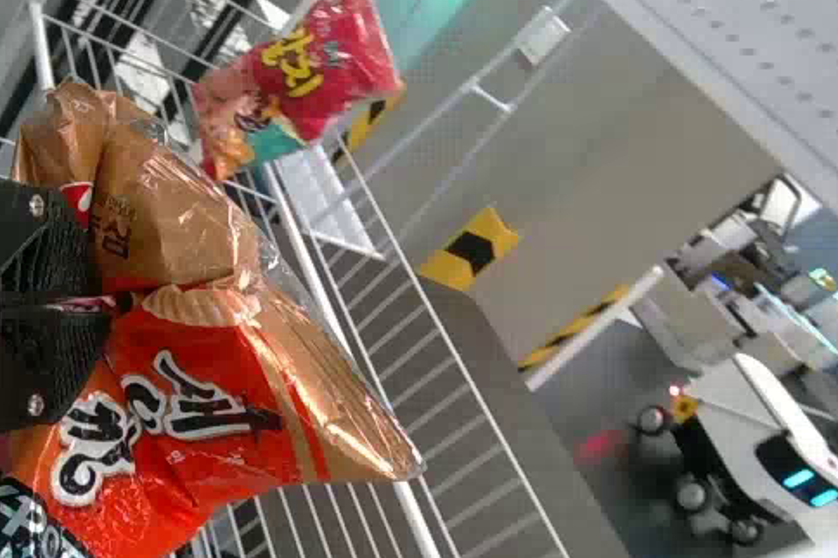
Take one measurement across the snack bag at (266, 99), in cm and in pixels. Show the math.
Actual size: about 20.0 cm
Edges: (203, 139), (381, 28)
Size in pixels = sqrt((381 - 203)^2 + (139 - 28)^2) = 210 px
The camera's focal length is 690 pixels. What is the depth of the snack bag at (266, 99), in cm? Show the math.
Depth = focal length * actual size / size in pixels = 690 * 20.0 / 210 = 65.7 cm
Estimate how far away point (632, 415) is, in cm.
399.0
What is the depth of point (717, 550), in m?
3.488
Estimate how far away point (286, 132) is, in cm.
65.9
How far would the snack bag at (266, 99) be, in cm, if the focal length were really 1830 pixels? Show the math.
Depth = focal length * actual size / size in pixels = 1830 * 20.0 / 210 = 174.3 cm
